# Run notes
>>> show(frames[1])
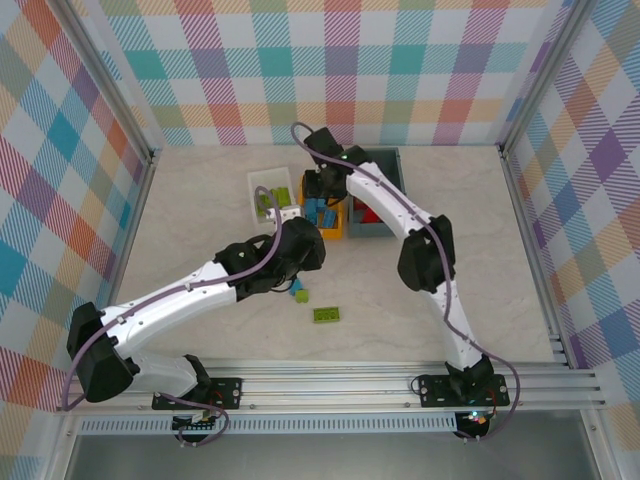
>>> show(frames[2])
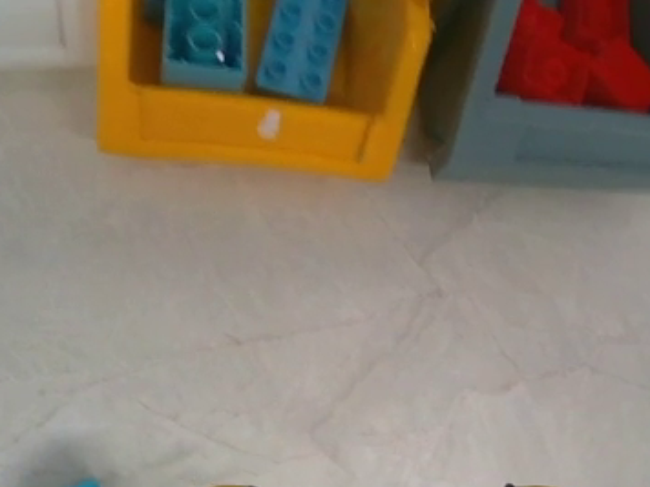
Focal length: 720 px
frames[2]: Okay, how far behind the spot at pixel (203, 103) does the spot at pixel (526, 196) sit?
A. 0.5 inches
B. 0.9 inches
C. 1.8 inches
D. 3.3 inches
D

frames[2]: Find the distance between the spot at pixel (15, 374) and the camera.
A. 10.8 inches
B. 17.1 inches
A

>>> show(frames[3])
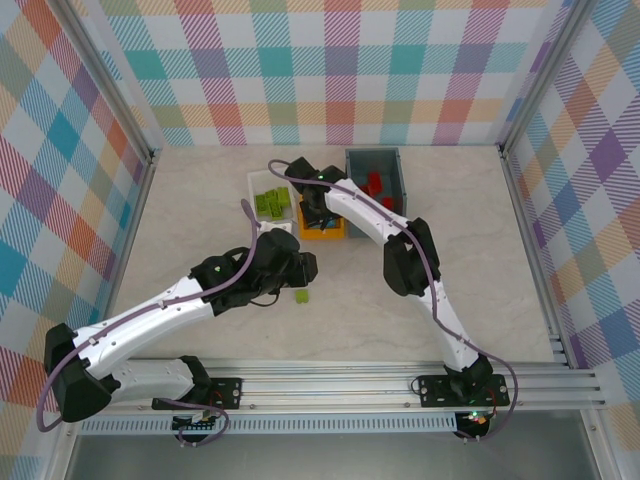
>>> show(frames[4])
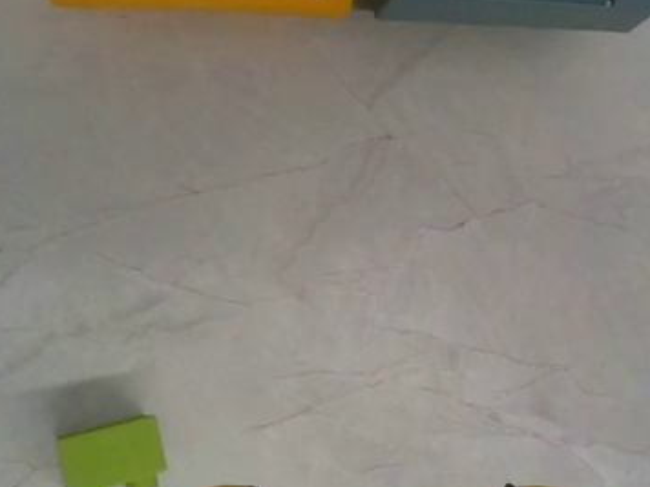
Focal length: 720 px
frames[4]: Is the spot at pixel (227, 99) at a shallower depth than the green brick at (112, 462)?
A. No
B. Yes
A

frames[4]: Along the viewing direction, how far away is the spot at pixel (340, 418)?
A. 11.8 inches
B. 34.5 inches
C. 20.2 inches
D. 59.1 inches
A

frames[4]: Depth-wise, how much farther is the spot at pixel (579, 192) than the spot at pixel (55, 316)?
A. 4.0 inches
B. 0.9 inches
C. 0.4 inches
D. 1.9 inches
A

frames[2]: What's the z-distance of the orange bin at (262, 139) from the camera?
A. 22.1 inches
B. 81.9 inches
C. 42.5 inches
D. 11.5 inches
D

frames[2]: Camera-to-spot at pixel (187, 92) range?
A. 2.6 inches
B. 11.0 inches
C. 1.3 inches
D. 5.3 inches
B

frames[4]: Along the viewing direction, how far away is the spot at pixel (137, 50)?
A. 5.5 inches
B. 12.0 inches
B

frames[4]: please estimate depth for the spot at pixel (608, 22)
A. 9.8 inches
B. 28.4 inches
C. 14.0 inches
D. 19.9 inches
C

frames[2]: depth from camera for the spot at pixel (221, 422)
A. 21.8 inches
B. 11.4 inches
B

